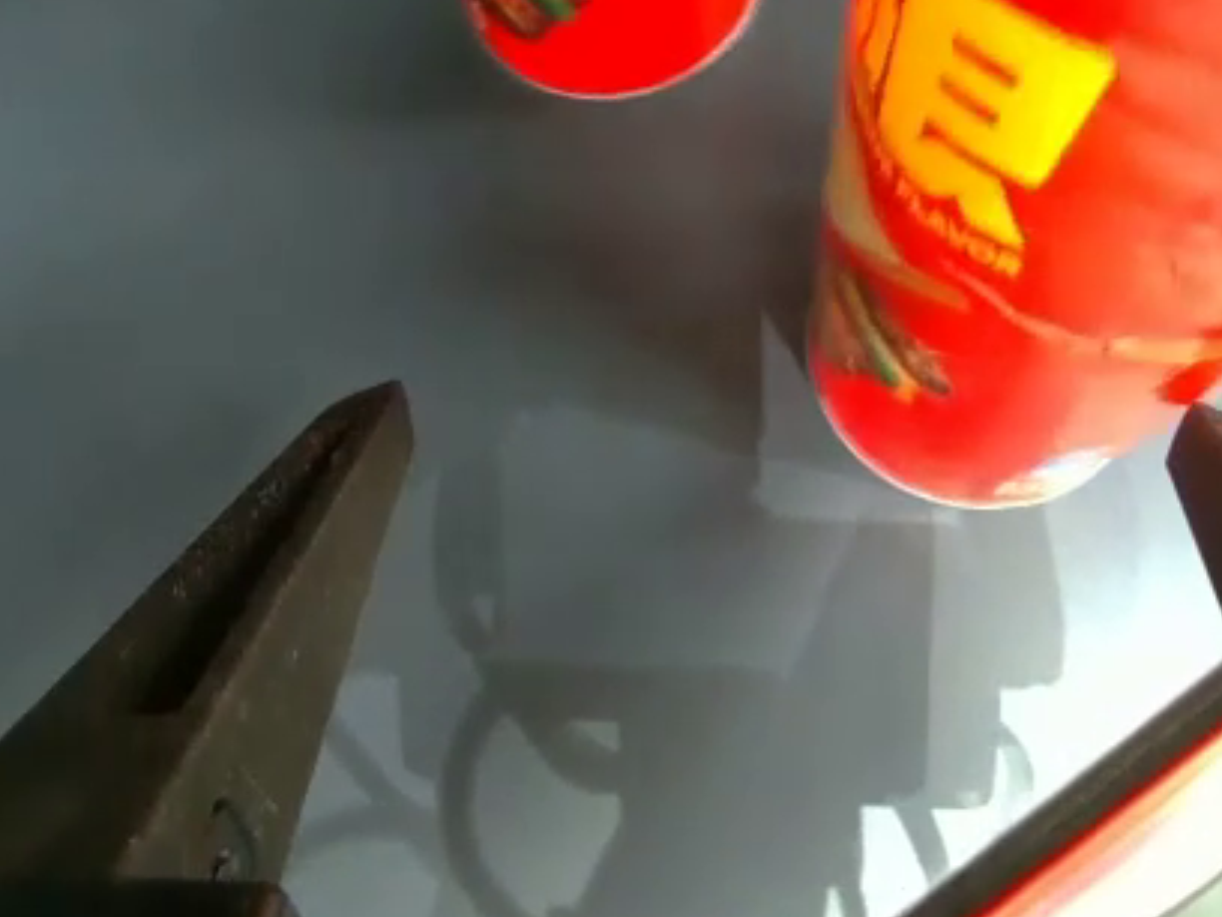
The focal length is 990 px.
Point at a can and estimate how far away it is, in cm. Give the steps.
Location: (609, 10)
Edge pixels: (471, 14), (747, 14)
Size in pixels = 747 - 471 = 276 px
Physical size ≈ 5.7 cm
Distance = focal length · physical size / size in pixels = 990 · 5.7 / 276 = 20.4 cm
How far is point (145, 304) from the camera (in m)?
0.215
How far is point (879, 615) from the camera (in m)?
0.191
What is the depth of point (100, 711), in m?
0.078
